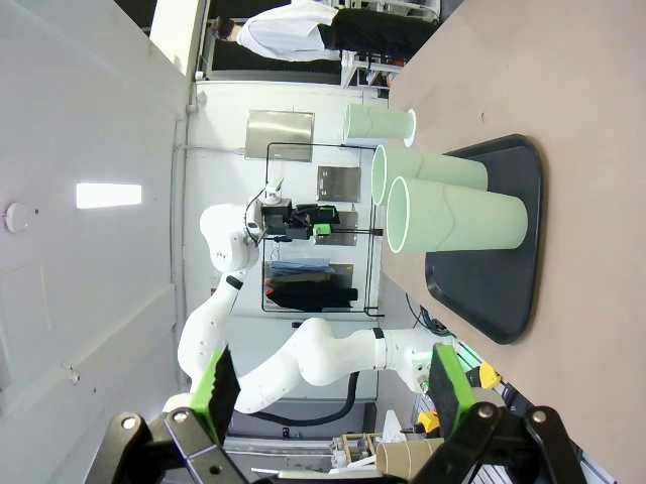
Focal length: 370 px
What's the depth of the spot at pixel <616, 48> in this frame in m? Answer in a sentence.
Its depth is about 0.22 meters.

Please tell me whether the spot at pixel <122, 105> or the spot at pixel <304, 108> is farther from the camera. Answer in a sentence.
The spot at pixel <304, 108>, it's more distant.

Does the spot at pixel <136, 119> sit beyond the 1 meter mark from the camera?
Yep

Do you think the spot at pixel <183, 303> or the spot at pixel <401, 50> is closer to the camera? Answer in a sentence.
I'd say the spot at pixel <401, 50>.

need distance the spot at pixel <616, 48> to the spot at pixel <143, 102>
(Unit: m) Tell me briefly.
About 3.56 meters.

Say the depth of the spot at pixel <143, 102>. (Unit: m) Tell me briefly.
2.92 meters or so.

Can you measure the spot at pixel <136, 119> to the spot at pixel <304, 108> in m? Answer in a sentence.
It's about 2.05 meters.

